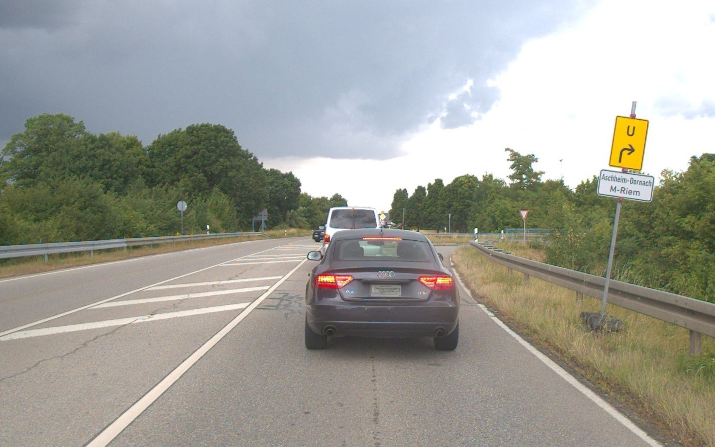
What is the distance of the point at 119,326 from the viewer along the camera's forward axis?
395 inches

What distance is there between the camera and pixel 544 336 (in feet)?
29.1

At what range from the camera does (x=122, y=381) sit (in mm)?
6647

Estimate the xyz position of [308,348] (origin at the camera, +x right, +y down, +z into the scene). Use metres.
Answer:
(-0.59, 1.43, 8.36)

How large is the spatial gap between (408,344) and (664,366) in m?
2.67

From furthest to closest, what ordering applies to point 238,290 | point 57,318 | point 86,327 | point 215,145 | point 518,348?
point 215,145 → point 238,290 → point 57,318 → point 86,327 → point 518,348

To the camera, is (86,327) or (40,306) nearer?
(86,327)

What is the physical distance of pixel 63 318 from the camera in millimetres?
10774

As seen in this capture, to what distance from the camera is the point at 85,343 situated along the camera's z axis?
28.4 ft

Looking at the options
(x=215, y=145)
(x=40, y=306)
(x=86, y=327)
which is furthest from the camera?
(x=215, y=145)

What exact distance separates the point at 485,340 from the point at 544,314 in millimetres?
1303

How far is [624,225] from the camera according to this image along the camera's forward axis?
3364cm

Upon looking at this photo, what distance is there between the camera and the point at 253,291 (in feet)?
49.7

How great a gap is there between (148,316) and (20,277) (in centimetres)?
910

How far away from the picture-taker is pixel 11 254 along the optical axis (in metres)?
19.3

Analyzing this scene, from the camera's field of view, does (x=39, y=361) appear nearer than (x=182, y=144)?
Yes

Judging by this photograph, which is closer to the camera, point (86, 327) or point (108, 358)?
point (108, 358)

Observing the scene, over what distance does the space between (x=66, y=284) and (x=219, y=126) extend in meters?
63.4

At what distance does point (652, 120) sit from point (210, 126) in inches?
2914

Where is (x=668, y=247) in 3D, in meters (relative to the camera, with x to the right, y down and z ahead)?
(12.97, 0.96, 28.86)

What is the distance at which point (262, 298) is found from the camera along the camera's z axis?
13.9 meters

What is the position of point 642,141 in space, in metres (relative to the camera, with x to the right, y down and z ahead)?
(3.58, -0.98, 8.68)

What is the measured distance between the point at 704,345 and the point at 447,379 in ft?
8.71
